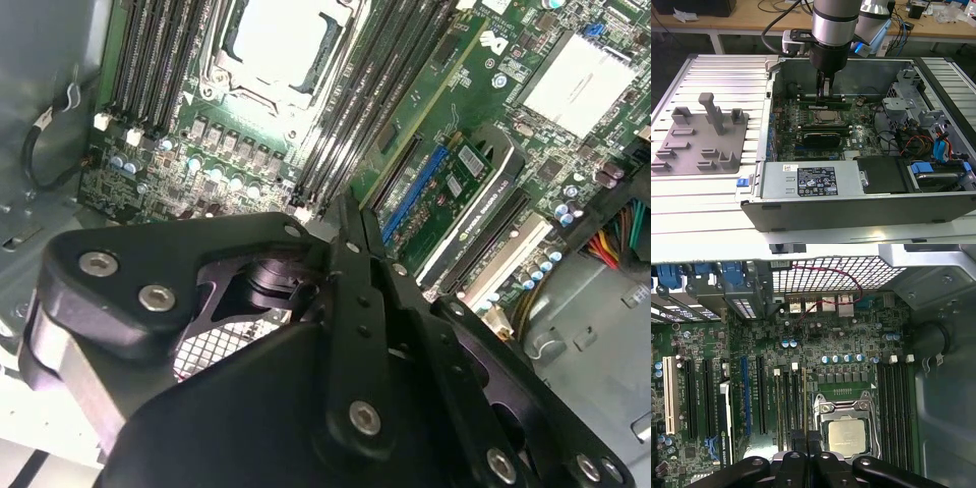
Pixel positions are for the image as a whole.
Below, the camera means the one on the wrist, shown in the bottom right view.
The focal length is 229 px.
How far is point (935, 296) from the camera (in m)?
0.194
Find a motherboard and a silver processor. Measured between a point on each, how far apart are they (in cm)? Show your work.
Motherboard: at (838, 350), depth ≈ 27.4 cm
Silver processor: at (847, 436), depth ≈ 26.5 cm
Difference in the image plane ≈ 10.0 cm
Depth difference = 27.4 − 26.5 = 0.9 cm
Distance = √(difference in the image plane² + depth difference²) = √(10.0² + 0.9²) = 10.0 cm
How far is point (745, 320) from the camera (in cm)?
26.7
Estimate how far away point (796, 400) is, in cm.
26.8
